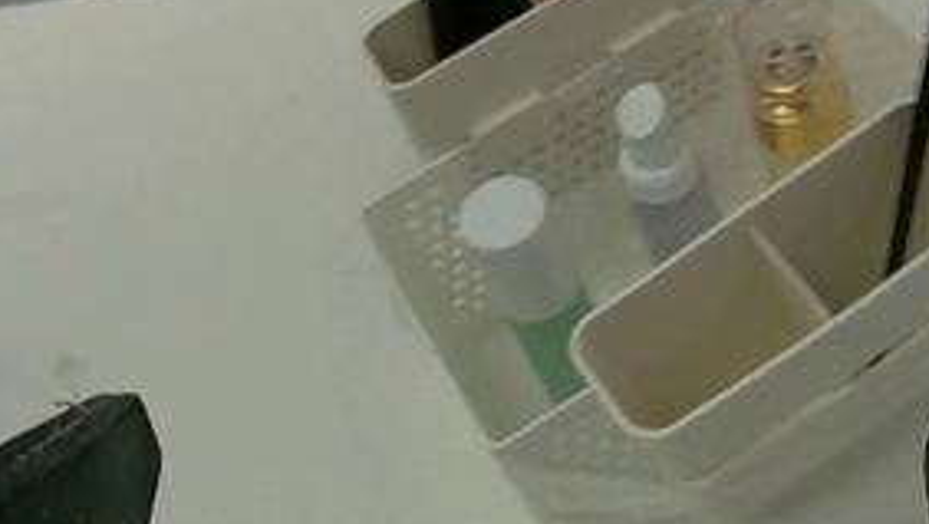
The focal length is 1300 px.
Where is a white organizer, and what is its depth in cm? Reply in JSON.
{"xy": [614, 476], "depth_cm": 39.5}
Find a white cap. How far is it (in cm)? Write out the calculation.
Location: (512, 235)
Edge pixels: (485, 182), (552, 315)
Span in pixels = sqrt((552 - 485)**2 + (315 - 182)**2) = 149 px
Actual span ~ 5.1 cm
Distance from the camera = focal length * actual span / span in pixels = 1300 * 5.1 / 149 = 44.5 cm
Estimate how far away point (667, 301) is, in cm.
38.1
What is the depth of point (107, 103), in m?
0.701
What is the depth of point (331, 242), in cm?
60.0
